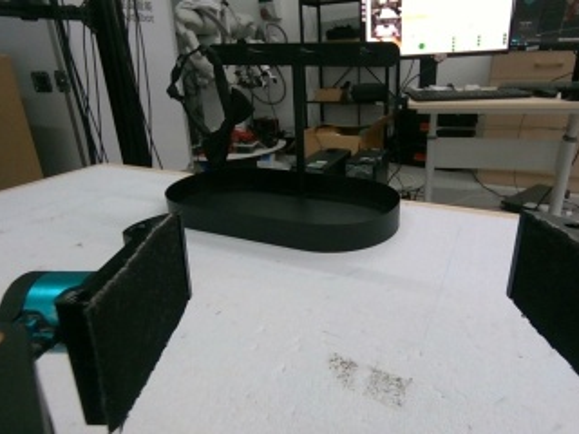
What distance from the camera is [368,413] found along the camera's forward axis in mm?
210

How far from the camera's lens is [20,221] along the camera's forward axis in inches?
20.30

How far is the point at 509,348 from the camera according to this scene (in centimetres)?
24.5

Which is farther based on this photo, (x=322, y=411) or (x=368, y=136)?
(x=368, y=136)

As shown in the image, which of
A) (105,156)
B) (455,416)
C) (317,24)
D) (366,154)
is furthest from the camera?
(317,24)

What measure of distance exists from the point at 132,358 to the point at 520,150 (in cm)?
202.6

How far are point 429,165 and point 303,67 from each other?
1.538 m

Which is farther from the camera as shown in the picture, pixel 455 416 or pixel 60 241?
pixel 60 241

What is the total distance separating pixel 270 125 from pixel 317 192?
2.983 meters

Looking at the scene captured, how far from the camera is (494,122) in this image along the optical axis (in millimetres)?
2221

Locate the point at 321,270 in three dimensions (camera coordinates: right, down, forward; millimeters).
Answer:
(29, 48, 352)

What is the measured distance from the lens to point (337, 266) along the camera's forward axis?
0.357 m

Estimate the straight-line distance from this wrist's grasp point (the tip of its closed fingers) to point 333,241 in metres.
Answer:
0.269

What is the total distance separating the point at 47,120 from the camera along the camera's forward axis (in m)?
2.051

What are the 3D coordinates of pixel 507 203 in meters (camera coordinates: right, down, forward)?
(1.171, -0.073, 2.049)

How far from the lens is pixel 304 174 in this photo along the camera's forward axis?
530 millimetres

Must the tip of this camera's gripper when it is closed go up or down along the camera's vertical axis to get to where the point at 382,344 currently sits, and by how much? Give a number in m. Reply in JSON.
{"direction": "down", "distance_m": 0.078}

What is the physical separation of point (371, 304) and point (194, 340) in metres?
0.132

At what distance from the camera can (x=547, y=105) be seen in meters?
1.277

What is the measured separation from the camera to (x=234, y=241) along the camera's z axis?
1.377ft

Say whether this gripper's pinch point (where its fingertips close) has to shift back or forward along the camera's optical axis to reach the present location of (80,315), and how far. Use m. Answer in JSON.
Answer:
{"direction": "back", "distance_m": 0.052}

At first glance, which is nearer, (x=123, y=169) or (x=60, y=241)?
(x=60, y=241)

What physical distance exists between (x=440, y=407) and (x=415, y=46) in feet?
5.599

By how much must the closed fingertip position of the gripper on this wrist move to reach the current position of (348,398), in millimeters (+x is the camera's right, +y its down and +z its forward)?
(19, 96, 107)

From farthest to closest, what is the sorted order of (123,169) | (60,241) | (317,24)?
(317,24), (123,169), (60,241)

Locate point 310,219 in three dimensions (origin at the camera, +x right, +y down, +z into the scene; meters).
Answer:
(0.025, 0.003, 0.462)

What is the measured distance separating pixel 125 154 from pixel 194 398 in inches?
54.33
